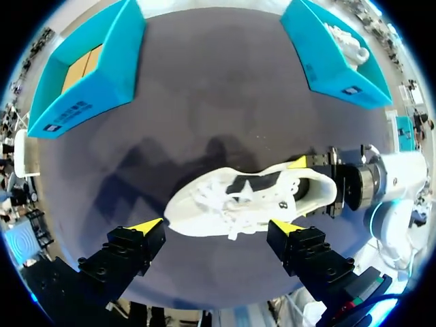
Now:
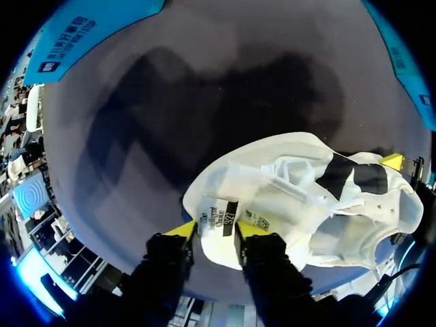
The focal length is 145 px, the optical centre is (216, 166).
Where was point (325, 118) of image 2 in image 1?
[235, 155]
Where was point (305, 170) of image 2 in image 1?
[217, 188]
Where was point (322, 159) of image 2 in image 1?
[228, 180]
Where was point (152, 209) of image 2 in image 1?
hidden
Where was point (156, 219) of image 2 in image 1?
hidden
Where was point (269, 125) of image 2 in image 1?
[201, 169]
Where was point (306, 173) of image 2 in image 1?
[218, 189]
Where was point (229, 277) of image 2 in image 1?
[212, 276]
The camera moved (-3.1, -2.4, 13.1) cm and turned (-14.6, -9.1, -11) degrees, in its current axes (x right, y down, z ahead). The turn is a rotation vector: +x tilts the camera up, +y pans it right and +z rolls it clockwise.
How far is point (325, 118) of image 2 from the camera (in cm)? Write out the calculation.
Match in image 1: (235, 155)
Lens distortion: too large to triangulate
Estimated depth ≈ 11.6 cm
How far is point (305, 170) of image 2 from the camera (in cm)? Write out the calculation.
Match in image 1: (217, 188)
Lens distortion: too large to triangulate
Estimated depth ≈ 9.6 cm
